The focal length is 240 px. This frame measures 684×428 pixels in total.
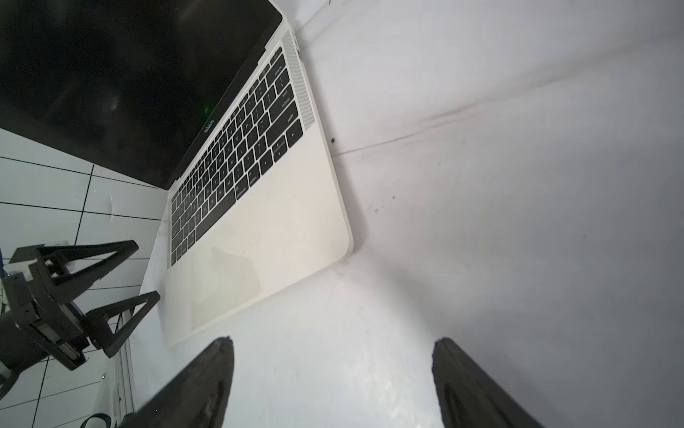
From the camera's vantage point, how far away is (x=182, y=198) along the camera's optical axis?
1.120ft

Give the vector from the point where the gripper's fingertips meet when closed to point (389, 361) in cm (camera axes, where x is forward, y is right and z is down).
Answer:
(2.4, 2.8, 1.8)

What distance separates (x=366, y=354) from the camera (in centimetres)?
12.9

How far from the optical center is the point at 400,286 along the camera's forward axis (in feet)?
0.401

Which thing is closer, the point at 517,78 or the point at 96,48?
the point at 517,78

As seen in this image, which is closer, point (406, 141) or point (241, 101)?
point (406, 141)

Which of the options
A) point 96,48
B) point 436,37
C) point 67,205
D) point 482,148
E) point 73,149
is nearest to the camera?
point 482,148

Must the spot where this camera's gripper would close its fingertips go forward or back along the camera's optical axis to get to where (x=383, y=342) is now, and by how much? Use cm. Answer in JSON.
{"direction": "forward", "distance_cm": 2.8}

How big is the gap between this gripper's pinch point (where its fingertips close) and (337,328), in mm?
50

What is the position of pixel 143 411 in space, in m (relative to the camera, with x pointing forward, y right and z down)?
(0.061, -0.048, 0.047)

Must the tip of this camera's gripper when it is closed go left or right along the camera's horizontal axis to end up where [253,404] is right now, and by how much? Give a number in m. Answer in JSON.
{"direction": "left", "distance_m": 0.060}

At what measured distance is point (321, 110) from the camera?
0.597 ft

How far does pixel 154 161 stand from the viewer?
33.4cm

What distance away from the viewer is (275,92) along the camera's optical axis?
0.703 feet

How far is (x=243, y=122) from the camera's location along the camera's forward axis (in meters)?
0.246

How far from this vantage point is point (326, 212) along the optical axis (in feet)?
0.509

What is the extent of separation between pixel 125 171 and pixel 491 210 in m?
0.434

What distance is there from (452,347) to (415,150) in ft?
0.287

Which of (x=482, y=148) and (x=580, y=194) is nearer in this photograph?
(x=580, y=194)

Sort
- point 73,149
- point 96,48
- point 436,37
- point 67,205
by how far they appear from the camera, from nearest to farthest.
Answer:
point 436,37
point 96,48
point 73,149
point 67,205

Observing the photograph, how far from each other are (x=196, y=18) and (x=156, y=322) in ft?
1.191

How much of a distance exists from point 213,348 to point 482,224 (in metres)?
0.116

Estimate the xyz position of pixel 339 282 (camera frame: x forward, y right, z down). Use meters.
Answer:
(0.147, 0.004, 0.039)

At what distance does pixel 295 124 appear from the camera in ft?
0.615

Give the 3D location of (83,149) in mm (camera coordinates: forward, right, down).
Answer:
(295, -309, -74)

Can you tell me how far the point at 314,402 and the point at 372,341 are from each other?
57 mm

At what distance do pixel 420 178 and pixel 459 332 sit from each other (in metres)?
0.069
